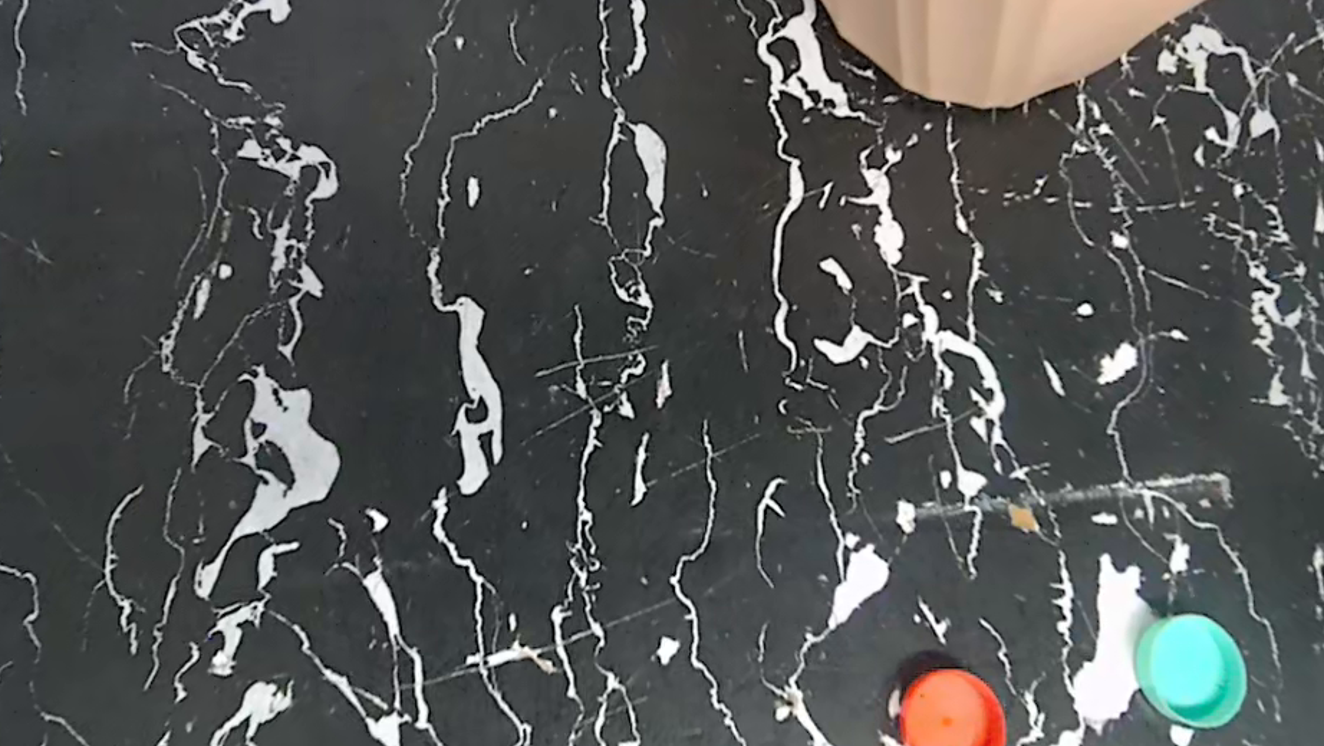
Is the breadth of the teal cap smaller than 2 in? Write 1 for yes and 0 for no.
1

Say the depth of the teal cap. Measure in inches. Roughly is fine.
10 in

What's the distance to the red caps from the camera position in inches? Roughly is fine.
10 in

